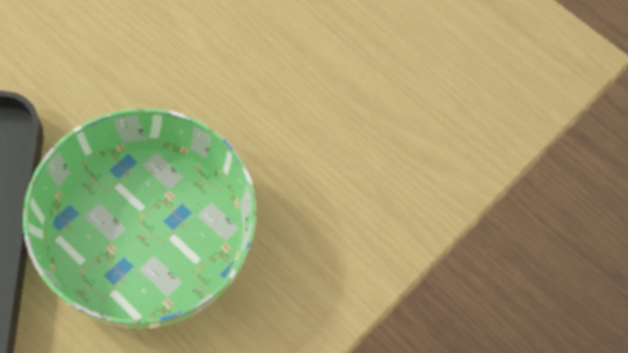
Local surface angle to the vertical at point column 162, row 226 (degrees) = 90
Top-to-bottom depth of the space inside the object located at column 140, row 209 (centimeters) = 4.0
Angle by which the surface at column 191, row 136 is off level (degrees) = 80
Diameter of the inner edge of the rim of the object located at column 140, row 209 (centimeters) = 13.8
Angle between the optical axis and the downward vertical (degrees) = 25
